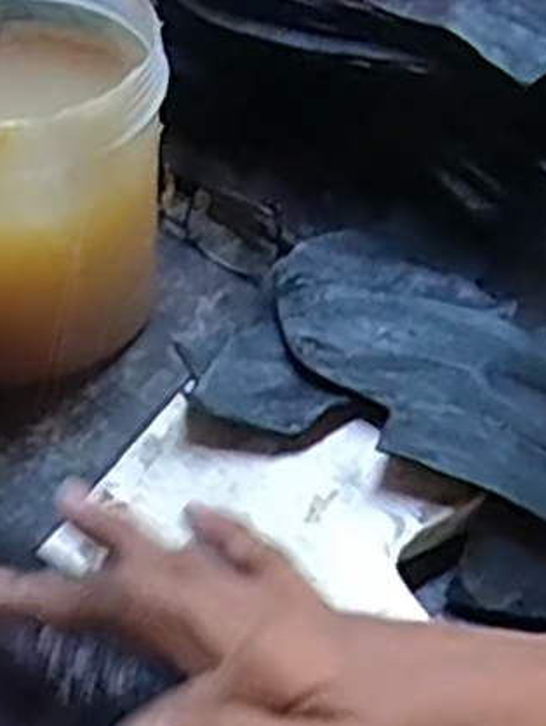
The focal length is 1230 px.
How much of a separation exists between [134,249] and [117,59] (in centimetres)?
7.8

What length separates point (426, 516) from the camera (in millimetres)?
429

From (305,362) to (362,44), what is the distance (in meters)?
0.153

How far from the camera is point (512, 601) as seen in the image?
42.2cm

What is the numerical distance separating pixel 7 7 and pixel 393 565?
268 mm

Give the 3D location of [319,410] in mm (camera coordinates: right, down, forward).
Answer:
(17, 17, 447)

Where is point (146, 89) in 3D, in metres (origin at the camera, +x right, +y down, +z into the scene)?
(-0.045, -0.098, 0.437)

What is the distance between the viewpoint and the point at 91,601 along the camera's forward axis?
34.3 cm

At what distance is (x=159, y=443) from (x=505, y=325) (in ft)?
0.478

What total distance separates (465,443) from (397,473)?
1.02 inches

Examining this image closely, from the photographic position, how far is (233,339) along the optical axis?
47.7cm

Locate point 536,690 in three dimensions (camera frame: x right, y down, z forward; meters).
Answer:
(0.067, 0.082, 0.320)

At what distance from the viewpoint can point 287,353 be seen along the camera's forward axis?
47.0 cm

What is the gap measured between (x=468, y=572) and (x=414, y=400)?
63 millimetres

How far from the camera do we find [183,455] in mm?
445

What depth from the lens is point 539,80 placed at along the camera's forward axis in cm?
49.1

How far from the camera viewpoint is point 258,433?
0.448m

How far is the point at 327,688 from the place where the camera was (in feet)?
0.996
